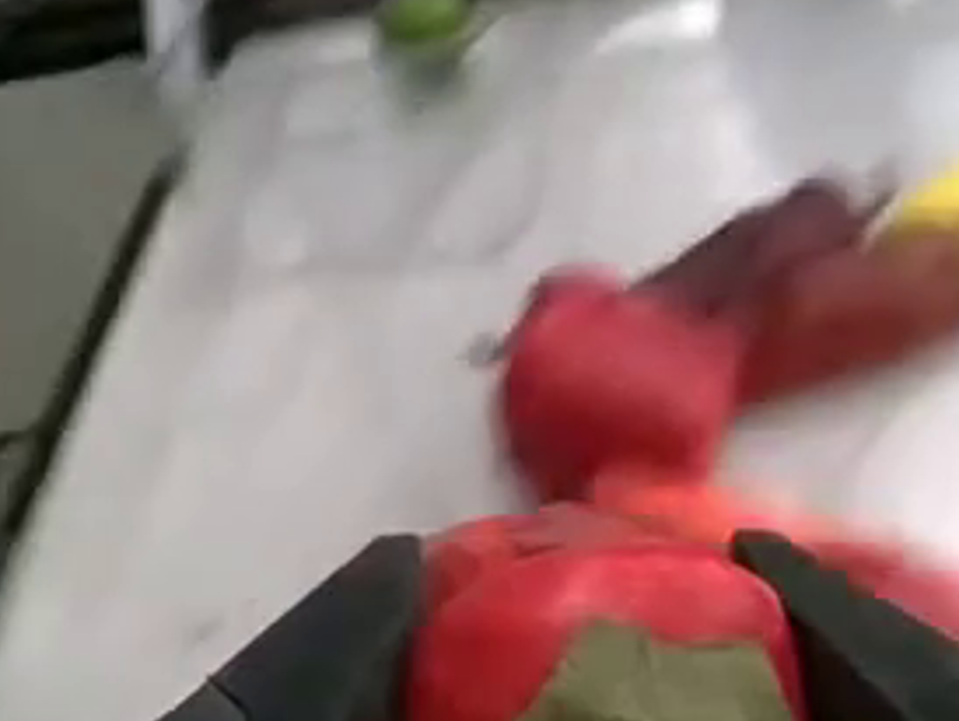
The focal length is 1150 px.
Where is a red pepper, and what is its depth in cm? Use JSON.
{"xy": [621, 372], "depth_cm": 36.8}
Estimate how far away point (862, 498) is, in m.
0.380
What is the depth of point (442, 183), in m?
0.565
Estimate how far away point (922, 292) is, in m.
0.402
